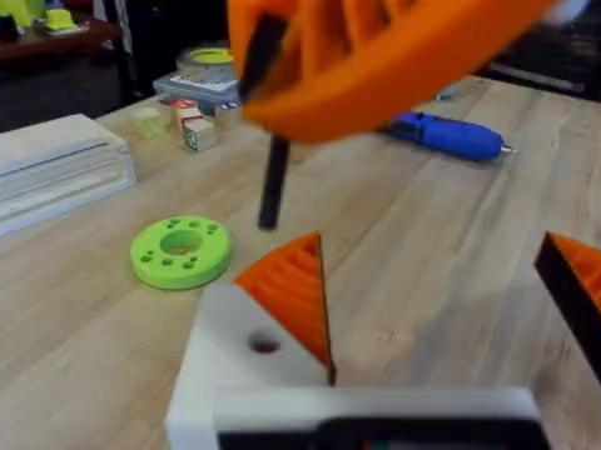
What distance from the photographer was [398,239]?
0.466 m

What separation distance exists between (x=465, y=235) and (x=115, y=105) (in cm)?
279.3

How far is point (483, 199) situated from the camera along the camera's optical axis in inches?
20.82

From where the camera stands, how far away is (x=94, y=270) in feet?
1.379

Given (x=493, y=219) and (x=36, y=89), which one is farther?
(x=36, y=89)

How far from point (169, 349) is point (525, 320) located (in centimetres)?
29.2

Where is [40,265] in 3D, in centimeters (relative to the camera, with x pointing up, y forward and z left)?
(-3.7, 42.4, 23.3)

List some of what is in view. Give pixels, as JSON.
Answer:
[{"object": "thin black screw", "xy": [272, 188]}]

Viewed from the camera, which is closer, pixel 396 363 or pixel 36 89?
pixel 396 363

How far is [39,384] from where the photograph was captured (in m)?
0.326

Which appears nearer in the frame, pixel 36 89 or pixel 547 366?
pixel 547 366

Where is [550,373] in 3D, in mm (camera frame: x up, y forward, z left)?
(-113, 335, -190)

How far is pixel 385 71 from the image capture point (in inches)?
2.85

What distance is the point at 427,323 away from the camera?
37.5cm

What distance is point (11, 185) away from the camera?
46.9 centimetres

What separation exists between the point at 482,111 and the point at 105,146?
0.577m

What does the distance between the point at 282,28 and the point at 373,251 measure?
36.9cm

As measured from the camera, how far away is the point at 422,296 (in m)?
0.399
